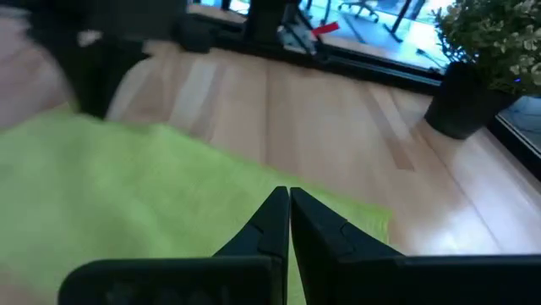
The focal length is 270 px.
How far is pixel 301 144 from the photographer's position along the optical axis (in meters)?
0.28

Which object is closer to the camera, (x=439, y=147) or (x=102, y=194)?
(x=102, y=194)

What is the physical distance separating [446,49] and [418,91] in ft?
0.34

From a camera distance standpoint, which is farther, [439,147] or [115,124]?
[439,147]

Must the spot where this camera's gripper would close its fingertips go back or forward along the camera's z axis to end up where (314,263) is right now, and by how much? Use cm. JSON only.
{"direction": "back", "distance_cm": 3.8}

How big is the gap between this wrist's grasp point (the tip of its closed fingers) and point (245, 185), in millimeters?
116

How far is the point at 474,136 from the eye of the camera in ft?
1.22

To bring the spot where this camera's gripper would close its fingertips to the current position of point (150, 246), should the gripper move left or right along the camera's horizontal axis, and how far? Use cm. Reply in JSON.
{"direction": "left", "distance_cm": 8.4}

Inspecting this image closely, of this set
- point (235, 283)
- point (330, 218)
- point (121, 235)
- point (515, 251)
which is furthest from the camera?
point (515, 251)

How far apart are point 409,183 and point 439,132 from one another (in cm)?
13.7

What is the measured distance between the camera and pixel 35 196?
17.6cm

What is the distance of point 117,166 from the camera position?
0.678 feet

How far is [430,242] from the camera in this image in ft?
0.72

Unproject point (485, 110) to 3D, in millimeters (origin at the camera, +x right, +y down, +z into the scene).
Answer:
(269, -53, 333)

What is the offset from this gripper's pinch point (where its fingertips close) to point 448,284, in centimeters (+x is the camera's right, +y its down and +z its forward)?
(1.3, -0.1, -7.4)

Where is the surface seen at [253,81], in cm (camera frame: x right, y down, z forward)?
(-2.0, -9.2, 34.9)

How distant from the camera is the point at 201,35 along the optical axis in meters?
0.25

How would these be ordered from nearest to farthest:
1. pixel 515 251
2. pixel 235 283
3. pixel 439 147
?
1. pixel 235 283
2. pixel 515 251
3. pixel 439 147

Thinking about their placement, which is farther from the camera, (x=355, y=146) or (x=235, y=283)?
(x=355, y=146)

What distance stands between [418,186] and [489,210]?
0.239ft

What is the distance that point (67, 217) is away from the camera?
17.1 cm

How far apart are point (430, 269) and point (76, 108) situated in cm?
28.4

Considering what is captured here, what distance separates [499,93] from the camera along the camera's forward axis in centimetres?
31.7

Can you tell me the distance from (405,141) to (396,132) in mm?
16

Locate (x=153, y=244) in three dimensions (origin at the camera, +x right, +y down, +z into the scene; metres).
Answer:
(-0.072, 0.057, 0.170)

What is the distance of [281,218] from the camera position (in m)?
0.08

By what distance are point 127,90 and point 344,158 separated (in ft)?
0.77
